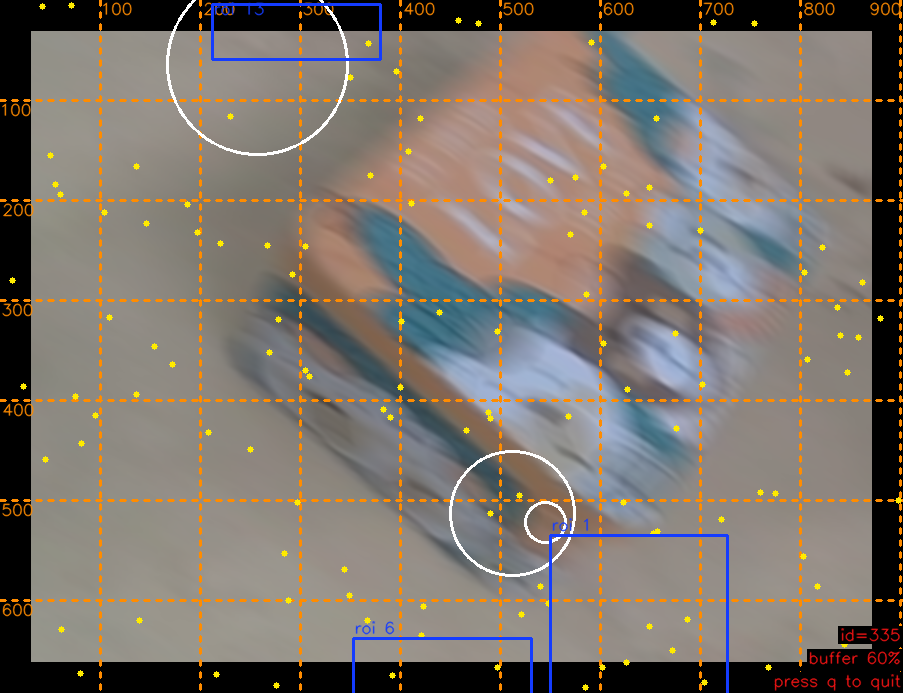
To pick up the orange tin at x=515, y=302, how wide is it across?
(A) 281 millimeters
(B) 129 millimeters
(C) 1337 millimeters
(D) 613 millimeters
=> (B)
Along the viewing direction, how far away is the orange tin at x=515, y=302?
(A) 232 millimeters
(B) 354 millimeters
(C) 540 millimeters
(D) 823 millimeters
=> (B)
